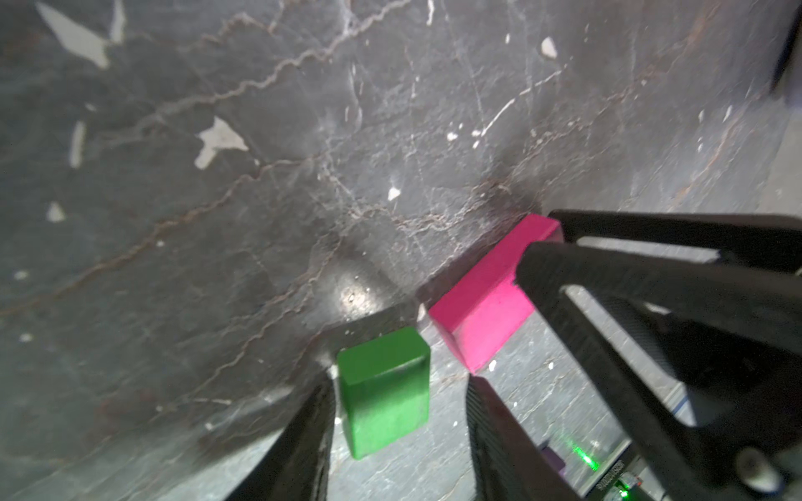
Closer to the jaws, the green block at (385, 366) or is it the long pink block at (483, 310)?
Answer:
the green block
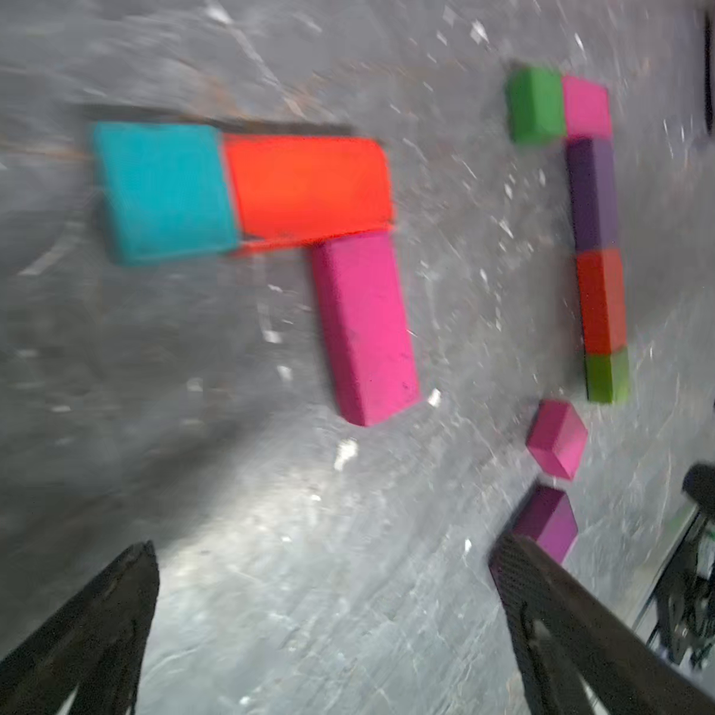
Closer to the jaws, the pink square block at (555, 443) or is it the plum-coloured block at (353, 261)?
Answer:
the plum-coloured block
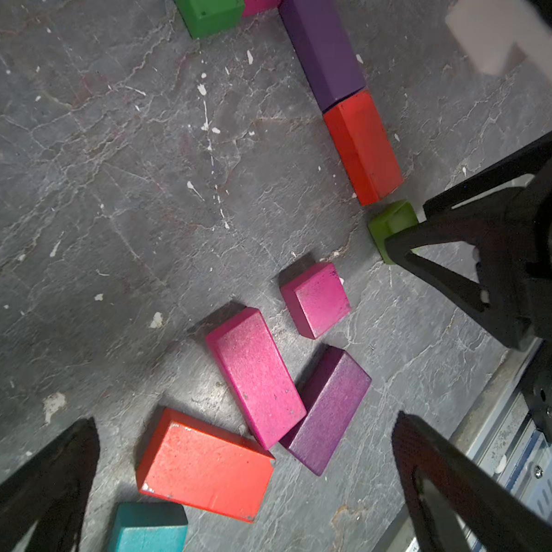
Closer to the jaws, the orange-red block at (206, 468) or is it the dull violet block at (337, 384)?
Answer:
the orange-red block
